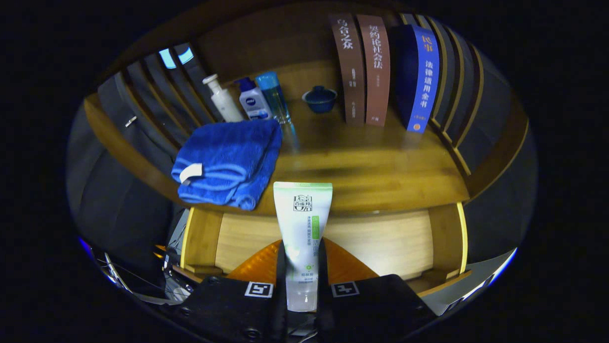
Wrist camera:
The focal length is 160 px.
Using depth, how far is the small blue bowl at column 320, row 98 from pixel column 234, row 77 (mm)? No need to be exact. Roughly 265 mm
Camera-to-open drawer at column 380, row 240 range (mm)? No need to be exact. Roughly 255 mm
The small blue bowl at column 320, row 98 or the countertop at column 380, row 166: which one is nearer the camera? The countertop
